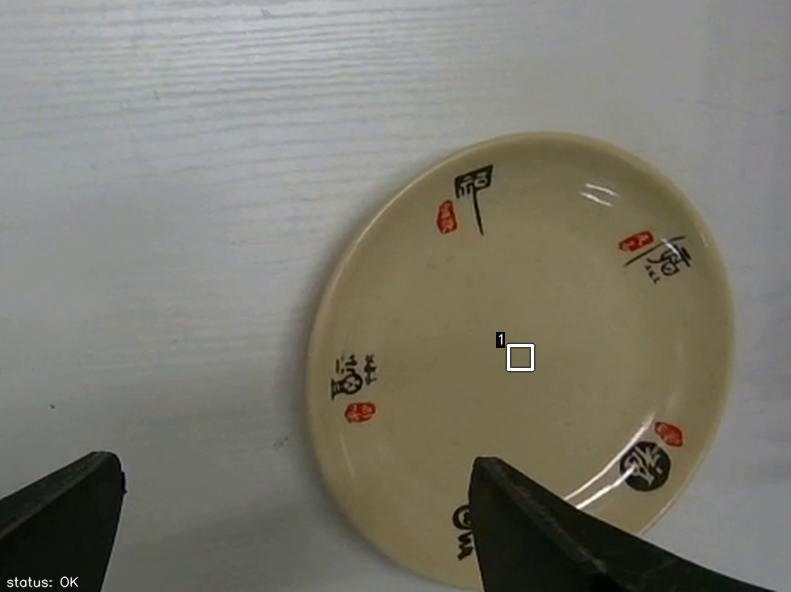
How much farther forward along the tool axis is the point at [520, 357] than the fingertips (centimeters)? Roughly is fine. Looks like 8 cm.
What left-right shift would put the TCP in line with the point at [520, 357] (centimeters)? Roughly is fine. Something like 7 cm right.
